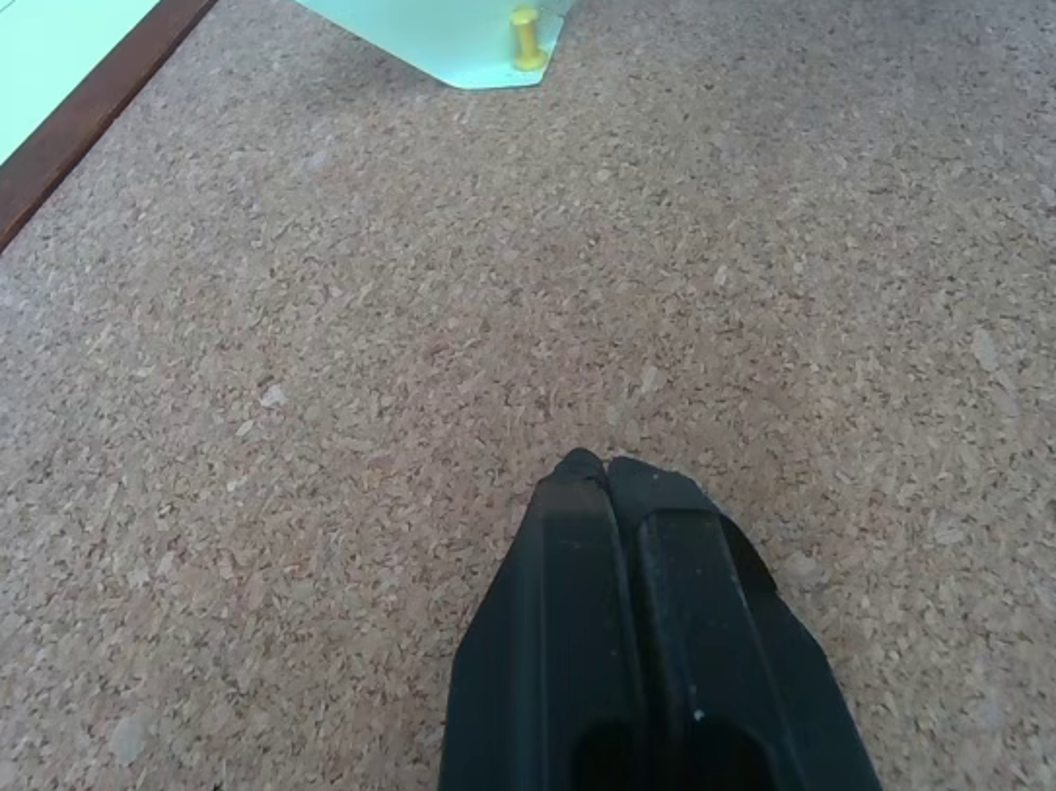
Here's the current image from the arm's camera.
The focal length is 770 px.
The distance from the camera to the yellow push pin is 17.5 centimetres.
